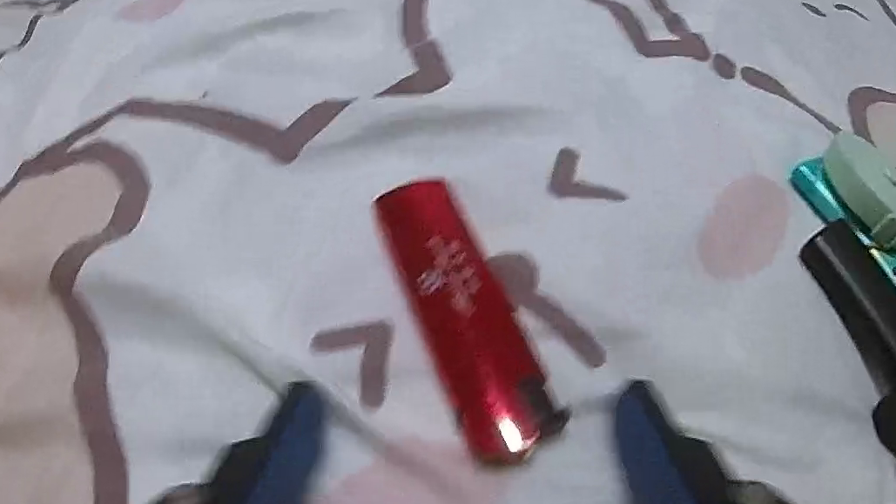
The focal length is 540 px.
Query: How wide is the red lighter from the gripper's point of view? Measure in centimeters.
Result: 2.2
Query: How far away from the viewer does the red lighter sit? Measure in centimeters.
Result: 12.3
